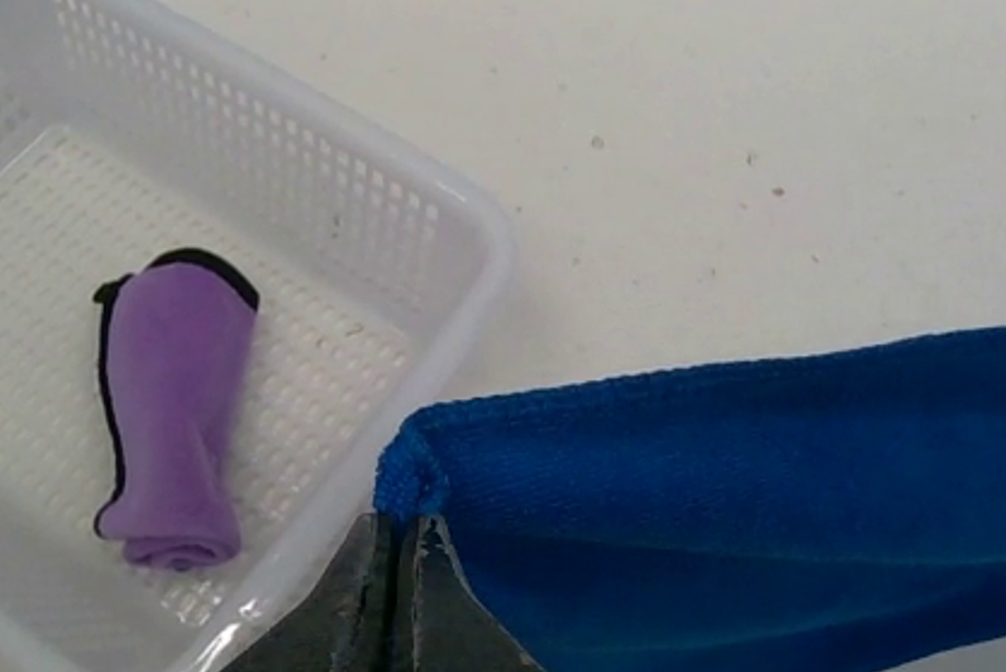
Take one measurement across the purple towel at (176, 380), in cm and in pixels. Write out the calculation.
True size ≈ 14.8 cm
Edges: (175, 567), (178, 251)
Size in pixels = √((178 − 175)² + (567 − 251)²) = 316 px
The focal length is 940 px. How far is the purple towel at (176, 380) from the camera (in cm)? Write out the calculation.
Distance from the camera = focal length × true size / size in pixels = 940 × 14.8 / 316 = 44.0 cm
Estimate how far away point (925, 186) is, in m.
0.540
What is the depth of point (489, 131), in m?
0.555
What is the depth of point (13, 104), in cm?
53.1
